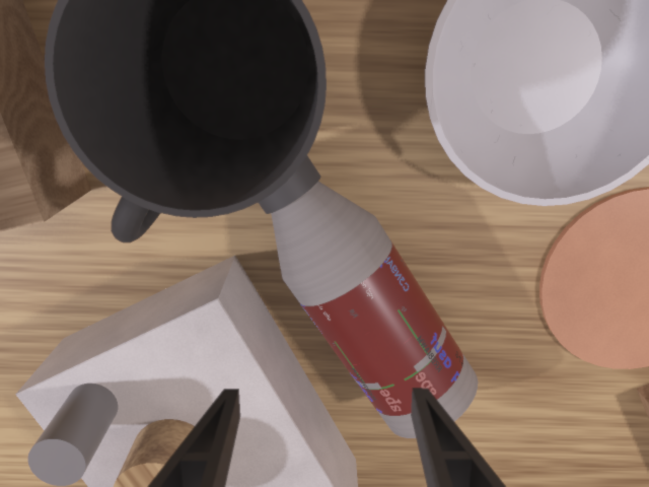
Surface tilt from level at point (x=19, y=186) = 0°
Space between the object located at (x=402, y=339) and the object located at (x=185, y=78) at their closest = 0.8 centimeters
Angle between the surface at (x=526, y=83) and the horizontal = 0°
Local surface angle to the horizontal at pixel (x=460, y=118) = 44°
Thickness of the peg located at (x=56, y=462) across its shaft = 2.3 centimeters
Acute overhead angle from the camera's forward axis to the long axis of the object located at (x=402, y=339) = 33°
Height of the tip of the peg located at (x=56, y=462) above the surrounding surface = 3.9 centimeters
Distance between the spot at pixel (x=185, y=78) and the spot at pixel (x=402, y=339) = 15.3 centimeters
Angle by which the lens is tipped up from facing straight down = 19°
